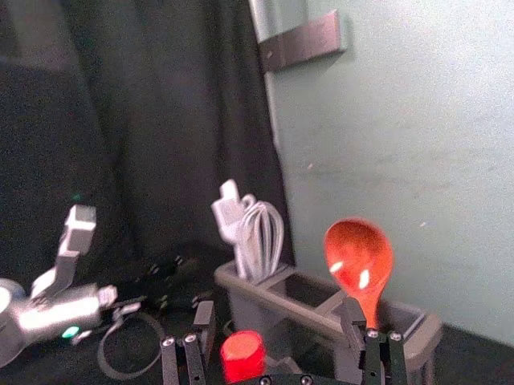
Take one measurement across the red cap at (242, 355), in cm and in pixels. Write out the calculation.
Actual size ≈ 3.1 cm
Edges: (222, 360), (264, 351)
Size in pixels = sqrt((264 - 222)^2 + (360 - 351)^2) = 43 px
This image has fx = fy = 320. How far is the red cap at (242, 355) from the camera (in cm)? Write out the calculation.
Depth = focal length * actual size / size in pixels = 320 * 3.1 / 43 = 23.1 cm
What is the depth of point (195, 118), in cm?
91.0
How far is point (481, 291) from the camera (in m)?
0.701
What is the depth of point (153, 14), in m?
0.806
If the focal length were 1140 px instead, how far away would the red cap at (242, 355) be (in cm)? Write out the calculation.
Depth = focal length * actual size / size in pixels = 1140 * 3.1 / 43 = 82.2 cm
